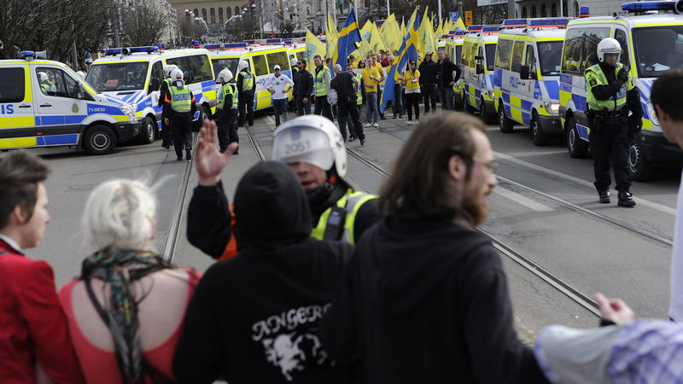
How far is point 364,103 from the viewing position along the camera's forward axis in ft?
86.8

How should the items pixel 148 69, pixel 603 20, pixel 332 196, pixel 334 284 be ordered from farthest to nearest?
pixel 148 69, pixel 603 20, pixel 332 196, pixel 334 284

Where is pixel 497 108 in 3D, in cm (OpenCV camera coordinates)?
(355, -189, 1939)

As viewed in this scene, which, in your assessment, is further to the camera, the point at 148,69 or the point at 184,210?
the point at 148,69

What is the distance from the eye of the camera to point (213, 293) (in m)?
2.38

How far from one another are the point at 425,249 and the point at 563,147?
572 inches

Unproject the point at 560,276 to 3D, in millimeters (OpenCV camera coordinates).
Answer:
(1783, 692, 6938)

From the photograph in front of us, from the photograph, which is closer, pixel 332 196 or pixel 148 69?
pixel 332 196

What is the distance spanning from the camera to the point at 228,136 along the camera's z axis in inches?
681

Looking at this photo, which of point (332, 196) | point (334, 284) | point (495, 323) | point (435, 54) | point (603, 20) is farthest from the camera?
point (435, 54)

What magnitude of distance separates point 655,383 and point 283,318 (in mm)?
1012

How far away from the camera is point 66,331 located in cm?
248

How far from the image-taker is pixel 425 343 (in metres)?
2.01

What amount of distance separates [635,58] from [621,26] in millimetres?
712

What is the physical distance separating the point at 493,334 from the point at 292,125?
60.1 inches

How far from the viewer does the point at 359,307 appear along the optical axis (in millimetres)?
2195

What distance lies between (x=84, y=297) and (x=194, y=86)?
813 inches

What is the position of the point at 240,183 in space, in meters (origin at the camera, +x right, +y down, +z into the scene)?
(-0.29, -0.03, 2.46)

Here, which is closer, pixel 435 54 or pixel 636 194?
pixel 636 194

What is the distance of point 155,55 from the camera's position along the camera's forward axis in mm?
21453

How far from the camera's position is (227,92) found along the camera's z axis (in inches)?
665

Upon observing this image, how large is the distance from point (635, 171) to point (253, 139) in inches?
408

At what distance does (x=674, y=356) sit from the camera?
5.88 feet
